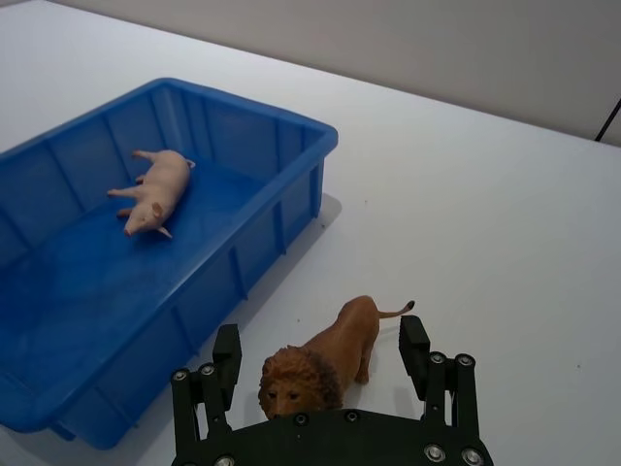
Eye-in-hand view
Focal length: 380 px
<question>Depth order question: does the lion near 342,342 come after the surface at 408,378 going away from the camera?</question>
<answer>No</answer>
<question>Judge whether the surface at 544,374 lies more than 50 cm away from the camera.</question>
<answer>No</answer>
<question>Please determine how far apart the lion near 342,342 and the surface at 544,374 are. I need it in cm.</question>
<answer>13.1</answer>
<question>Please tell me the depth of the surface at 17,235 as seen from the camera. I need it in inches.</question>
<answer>10.4</answer>
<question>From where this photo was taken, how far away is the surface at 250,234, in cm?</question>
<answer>22.7</answer>
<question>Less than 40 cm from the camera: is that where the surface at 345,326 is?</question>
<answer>Yes</answer>
